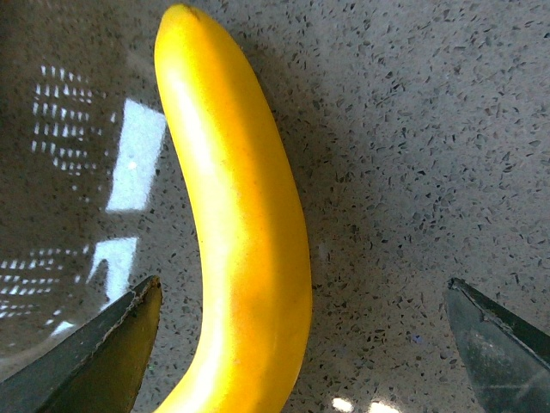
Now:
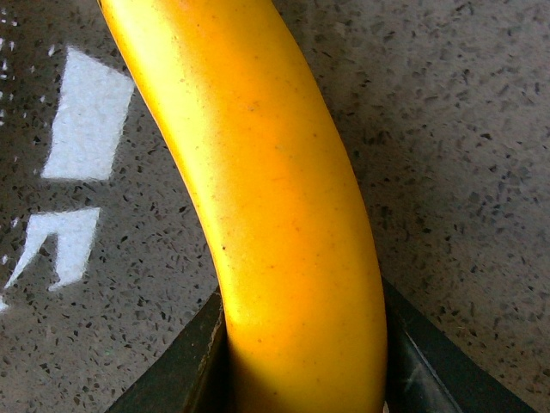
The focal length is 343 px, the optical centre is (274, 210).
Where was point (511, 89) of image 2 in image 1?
[436, 139]
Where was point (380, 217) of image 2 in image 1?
[350, 233]
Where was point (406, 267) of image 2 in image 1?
[371, 268]
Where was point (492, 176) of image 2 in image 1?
[428, 201]
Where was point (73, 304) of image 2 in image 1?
hidden
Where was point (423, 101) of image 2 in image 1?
[375, 149]
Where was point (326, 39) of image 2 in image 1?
[306, 108]
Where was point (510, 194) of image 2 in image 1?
[442, 212]
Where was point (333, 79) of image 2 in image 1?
[312, 136]
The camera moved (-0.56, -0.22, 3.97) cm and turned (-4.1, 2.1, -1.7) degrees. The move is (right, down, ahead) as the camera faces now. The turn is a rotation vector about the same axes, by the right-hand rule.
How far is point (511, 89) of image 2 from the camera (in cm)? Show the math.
Match in image 1: (436, 139)
Lens distortion: small
Without the rotation = (436, 139) rotated by (4.1, -2.1, 1.7) degrees = (426, 119)
Parallax in x = 426 − 511 = -85 px
Pixels from centre = 426 − 274 = 152 px
Depth = (focal length × move right − pixels from centre × move ahead) / parallax = (343 × (-0.56) − 152 × 3.97) / (-85) = (-192.08 − 603.44) / (-85) = -795.52 / (-85) = 9.4 cm
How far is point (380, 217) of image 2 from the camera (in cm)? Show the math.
Match in image 1: (350, 233)
Lens distortion: small
Without the rotation = (350, 233) rotated by (4.1, -2.1, 1.7) degrees = (336, 210)
Parallax in x = 336 − 380 = -44 px
Pixels from centre = 336 − 274 = 62 px
Depth = (focal length × move right − pixels from centre × move ahead) / parallax = (343 × (-0.56) − 62 × 3.97) / (-44) = (-192.08 − 246.14) / (-44) = -438.22 / (-44) = 10.0 cm
